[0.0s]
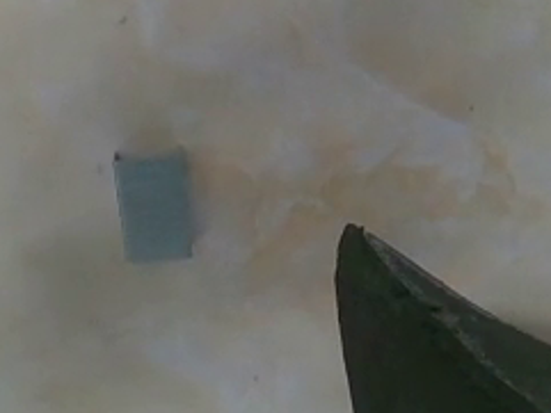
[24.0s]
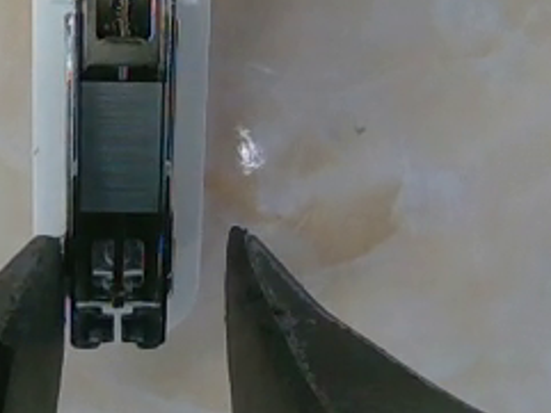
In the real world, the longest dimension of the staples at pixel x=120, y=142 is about 20 mm.
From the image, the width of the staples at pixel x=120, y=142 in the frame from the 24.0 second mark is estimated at 12 mm.
